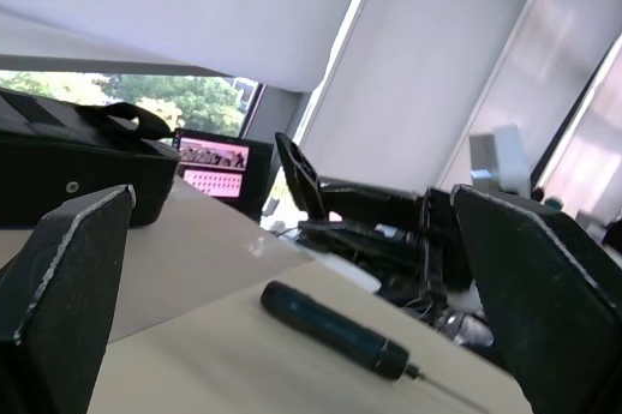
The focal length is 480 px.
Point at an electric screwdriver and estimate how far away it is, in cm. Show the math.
Position in the image: (341, 333)
Opposite edges: (367, 369), (384, 336)
Apparent span = √((384 - 367)² + (369 - 336)²) = 37 px
Actual span ≈ 3.8 cm
Distance = focal length × actual span / apparent span = 480 × 3.8 / 37 = 49.3 cm
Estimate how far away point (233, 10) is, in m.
1.147
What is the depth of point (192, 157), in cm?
106.2
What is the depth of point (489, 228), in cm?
8.9
